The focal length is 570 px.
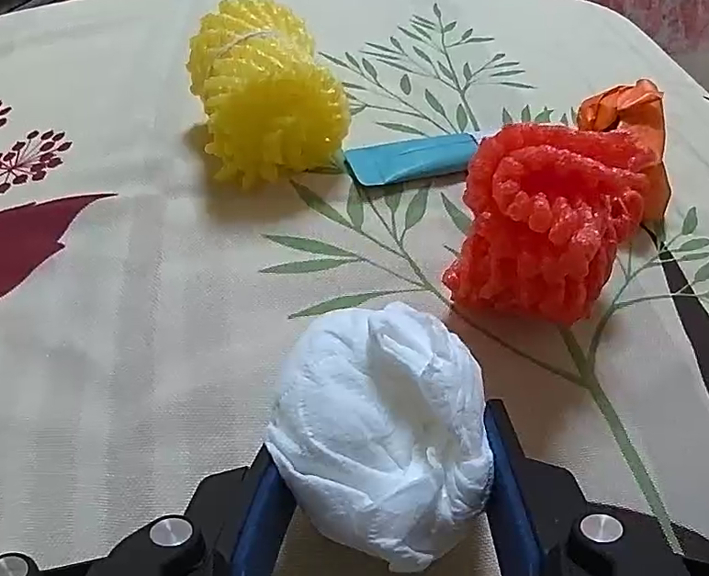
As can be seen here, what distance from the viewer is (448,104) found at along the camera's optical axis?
244 millimetres

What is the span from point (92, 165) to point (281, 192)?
0.079 meters

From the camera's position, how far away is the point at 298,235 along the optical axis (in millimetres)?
180

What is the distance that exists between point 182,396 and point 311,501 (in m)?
0.059

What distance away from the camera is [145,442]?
0.130 metres

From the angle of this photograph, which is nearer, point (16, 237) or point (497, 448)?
point (497, 448)

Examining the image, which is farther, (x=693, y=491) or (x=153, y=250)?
(x=153, y=250)

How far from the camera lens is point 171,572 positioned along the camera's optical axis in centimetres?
7.0

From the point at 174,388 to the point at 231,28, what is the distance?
0.129 metres

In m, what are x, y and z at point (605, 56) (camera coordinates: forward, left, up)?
(0.309, -0.157, 0.146)

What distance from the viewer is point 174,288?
163 mm

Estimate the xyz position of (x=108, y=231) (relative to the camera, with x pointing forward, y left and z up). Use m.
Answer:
(0.176, 0.083, 0.019)

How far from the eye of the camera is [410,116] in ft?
0.766

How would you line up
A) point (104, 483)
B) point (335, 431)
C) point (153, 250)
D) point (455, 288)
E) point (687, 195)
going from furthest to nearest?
point (687, 195) > point (153, 250) > point (455, 288) > point (104, 483) > point (335, 431)

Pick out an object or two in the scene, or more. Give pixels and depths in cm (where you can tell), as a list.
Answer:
- teal packet (409, 156): 20.2 cm
- yellow foam net (263, 108)
- flowered tablecloth (61, 365): 14.2 cm
- crumpled white paper wad (382, 449): 9.4 cm
- red foam net (543, 228)

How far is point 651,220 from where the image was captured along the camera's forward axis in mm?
202

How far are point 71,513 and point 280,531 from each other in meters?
0.059

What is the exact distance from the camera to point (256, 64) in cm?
17.1
